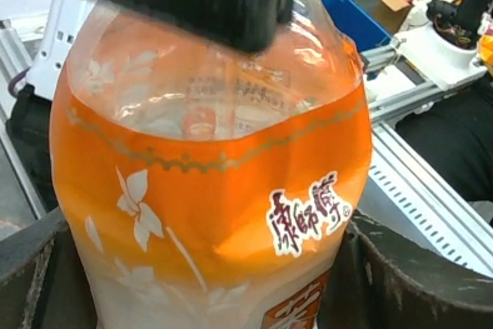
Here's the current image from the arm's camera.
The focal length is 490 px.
Euclidean distance to the orange printed label at (207, 160) from fingertips - 7.2 cm
